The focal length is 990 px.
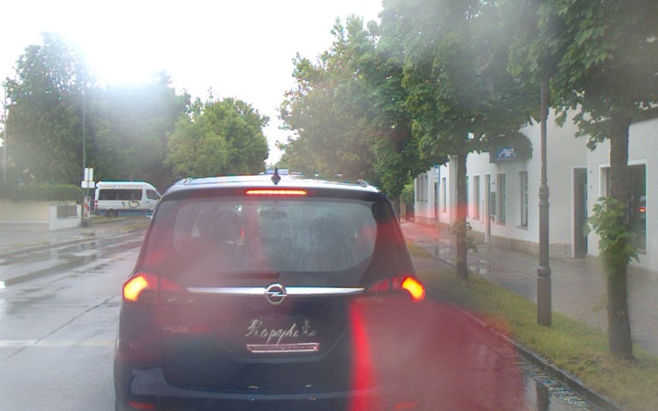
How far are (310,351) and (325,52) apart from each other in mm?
55605

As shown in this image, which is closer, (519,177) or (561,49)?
(561,49)

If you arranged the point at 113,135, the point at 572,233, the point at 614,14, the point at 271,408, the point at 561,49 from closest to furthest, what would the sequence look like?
the point at 271,408 → the point at 614,14 → the point at 561,49 → the point at 572,233 → the point at 113,135

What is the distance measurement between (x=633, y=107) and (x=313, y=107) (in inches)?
1891

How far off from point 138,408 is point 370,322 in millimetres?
1259

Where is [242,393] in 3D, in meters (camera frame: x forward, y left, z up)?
(4.94, 0.44, -0.90)

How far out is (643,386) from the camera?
7515 mm

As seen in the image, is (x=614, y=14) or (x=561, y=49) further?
(x=561, y=49)

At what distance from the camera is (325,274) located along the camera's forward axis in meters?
5.00

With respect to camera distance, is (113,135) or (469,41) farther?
(113,135)

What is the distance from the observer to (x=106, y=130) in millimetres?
56455

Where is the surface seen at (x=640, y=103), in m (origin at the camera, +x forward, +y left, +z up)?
(8.20, -2.59, 0.81)

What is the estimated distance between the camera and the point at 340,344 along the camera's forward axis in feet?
16.4

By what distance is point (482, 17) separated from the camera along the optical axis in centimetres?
1672

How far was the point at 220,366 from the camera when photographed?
4959mm

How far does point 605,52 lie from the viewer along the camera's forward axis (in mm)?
7786

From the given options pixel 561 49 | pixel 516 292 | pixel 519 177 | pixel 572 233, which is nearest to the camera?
pixel 561 49

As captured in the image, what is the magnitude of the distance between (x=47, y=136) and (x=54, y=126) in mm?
743

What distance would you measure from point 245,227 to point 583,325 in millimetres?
7214

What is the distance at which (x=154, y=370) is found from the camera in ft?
16.4

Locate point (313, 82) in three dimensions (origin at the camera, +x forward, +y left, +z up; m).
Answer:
(56.96, 0.90, 6.83)

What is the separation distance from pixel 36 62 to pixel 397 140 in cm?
3530

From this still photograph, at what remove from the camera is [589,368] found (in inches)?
327
